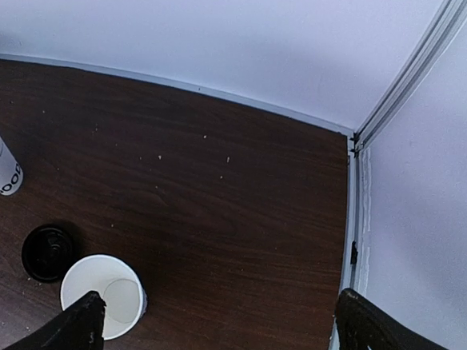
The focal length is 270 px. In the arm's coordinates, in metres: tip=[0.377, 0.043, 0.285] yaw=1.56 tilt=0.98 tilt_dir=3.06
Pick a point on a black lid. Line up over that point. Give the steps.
Black lid: pixel (48, 253)
Going straight down, the gripper lands at: (203, 317)
Offset right in the picture: about -0.231 m
Offset up in the picture: about 0.070 m
Picture right, in the arm's axes = (cos(yaw), sin(yaw)) = (cos(1.56), sin(1.56)) = (0.011, 1.000)
Picture up, in the arm's axes = (-sin(yaw), cos(yaw)) = (-1.000, 0.011)
Move = offset right * picture right + offset up * picture up = -0.231 * (0.011, 1.000) + 0.070 * (-1.000, 0.011) = (-0.073, -0.230) m
New position = tip + move = (0.377, 0.043) + (-0.073, -0.230) = (0.304, -0.187) m
Length of the move = sqrt((-0.073)^2 + (-0.230)^2) = 0.241 m
Lined up before the move (within 0.02 m)? 0.241 >= 0.02, so no
